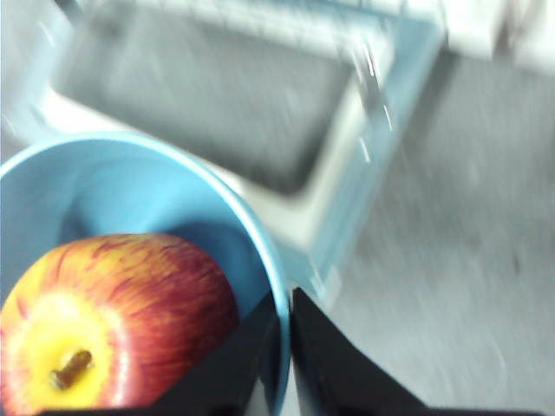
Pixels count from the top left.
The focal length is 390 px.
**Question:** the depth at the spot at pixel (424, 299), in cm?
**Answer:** ~22.8 centimetres.

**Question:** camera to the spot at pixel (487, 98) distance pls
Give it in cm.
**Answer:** ~22.9 centimetres.

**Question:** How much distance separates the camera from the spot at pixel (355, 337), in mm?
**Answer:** ~238 millimetres.

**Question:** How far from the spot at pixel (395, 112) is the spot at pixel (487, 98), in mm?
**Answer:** ~52 millimetres.

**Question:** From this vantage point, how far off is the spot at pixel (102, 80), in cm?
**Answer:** ~33.4 centimetres.

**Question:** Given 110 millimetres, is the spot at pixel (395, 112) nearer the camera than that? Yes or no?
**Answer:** No.

